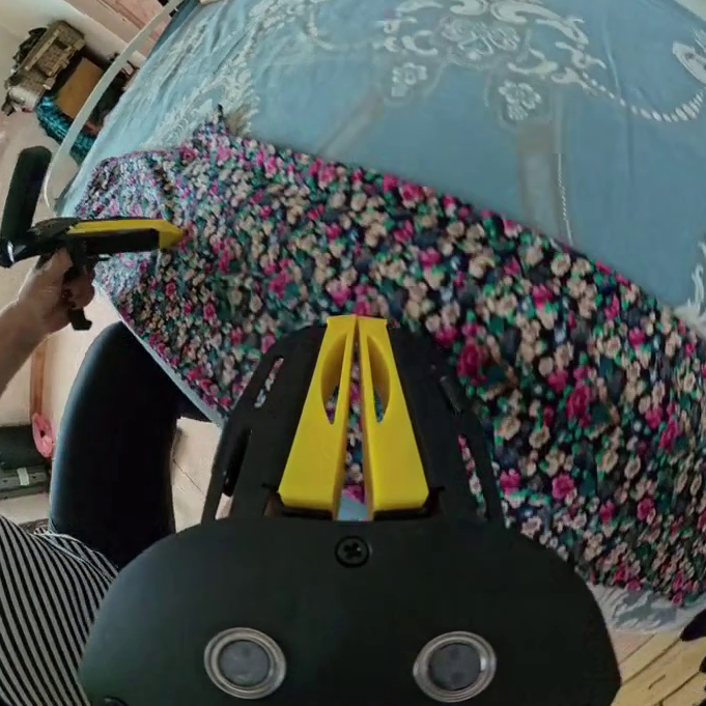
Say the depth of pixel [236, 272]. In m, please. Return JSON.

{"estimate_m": 0.294}

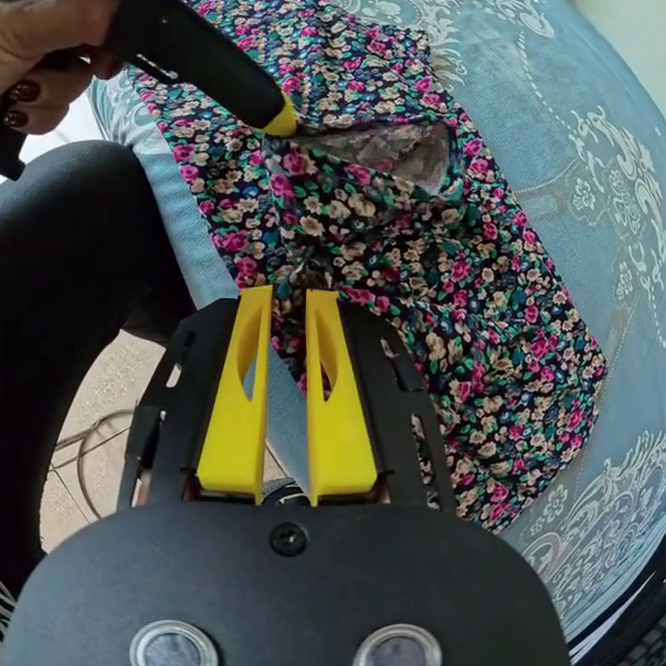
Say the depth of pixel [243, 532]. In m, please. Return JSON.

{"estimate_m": 0.047}

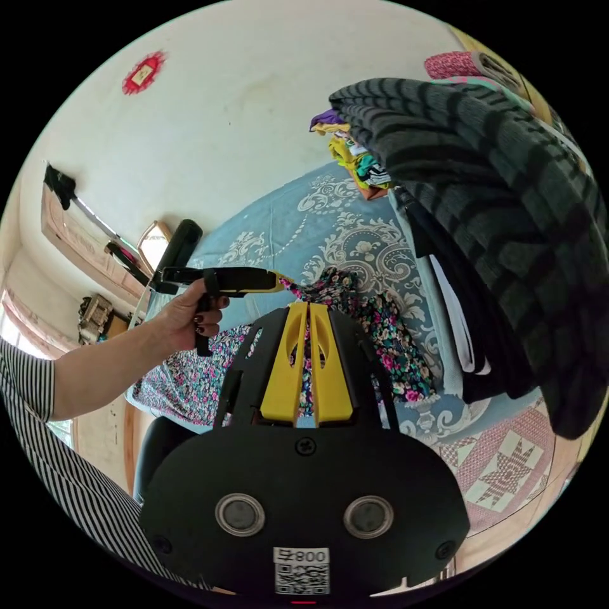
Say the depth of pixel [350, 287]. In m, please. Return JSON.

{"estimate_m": 0.353}

